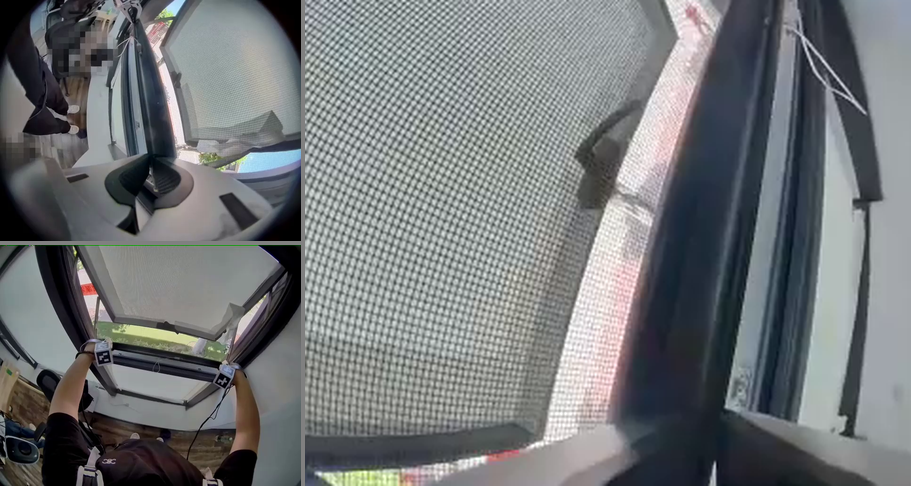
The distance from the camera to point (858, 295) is 69.7 cm.
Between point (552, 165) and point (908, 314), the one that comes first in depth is point (552, 165).
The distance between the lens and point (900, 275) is 60.4 cm.
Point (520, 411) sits 37.6 cm from the camera.
